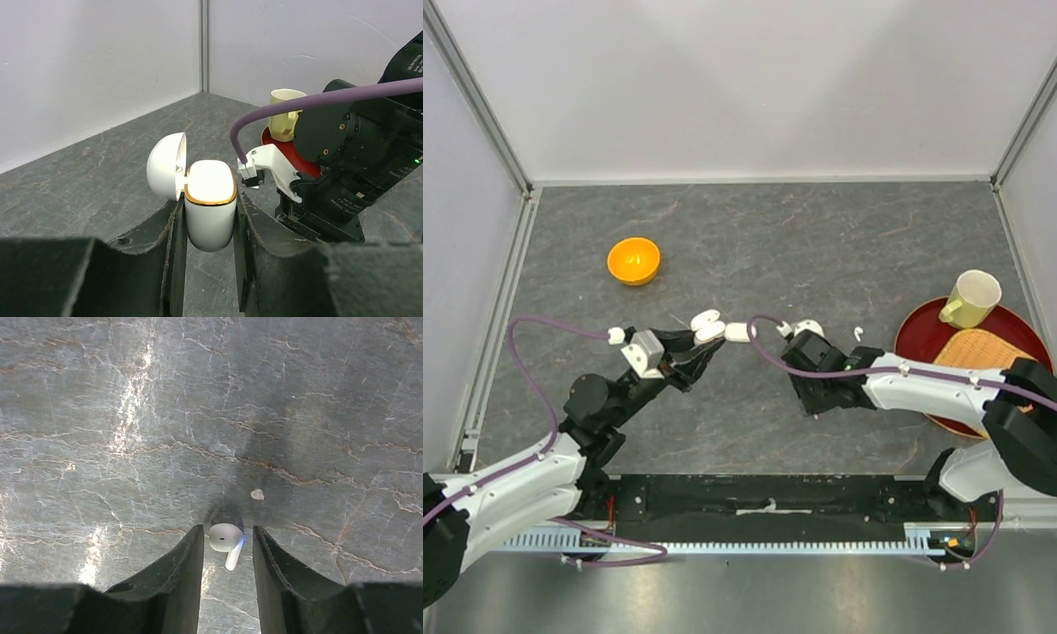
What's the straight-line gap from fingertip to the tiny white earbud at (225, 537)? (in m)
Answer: Approximately 0.003 m
